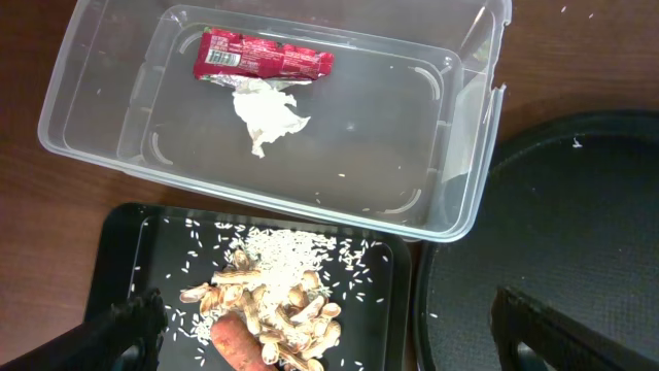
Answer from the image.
Input: Is the shallow black tray at (122, 256) to the gripper's left or to its right?
Output: left
Input: What planar nudge makes the fingers point straight at the red wrapper at (262, 56) (m)? Roughly is fine.
Output: left: 0.07; up: 0.04
Input: gripper to the white tissue at (266, 114): go left or go right?
Output: left
Input: What is the remaining forward travel for the fingers to reach the white tissue at (266, 114) (m)? Roughly is fine.
Output: 0.23
Input: Tell me how much farther the gripper must advance to line up with the red wrapper at (262, 56). Measure in m. Roughly is fine.
Output: 0.29
